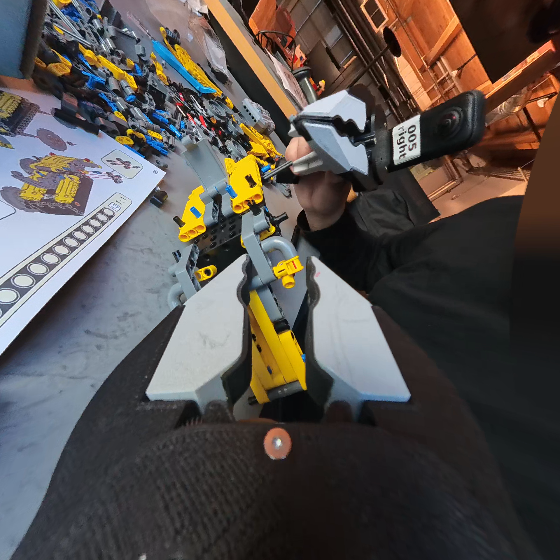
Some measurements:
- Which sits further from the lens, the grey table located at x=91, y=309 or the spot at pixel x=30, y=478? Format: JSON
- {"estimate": "grey table located at x=91, y=309"}
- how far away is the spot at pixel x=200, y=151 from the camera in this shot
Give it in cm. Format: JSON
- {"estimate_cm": 17.7}
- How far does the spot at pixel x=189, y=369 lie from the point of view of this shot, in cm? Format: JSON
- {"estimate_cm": 6.9}
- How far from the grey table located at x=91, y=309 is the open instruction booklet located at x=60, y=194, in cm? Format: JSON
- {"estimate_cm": 7.2}
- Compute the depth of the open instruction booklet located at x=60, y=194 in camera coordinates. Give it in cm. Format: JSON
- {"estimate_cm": 13.4}
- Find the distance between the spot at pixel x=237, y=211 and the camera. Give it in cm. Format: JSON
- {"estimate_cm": 16.2}
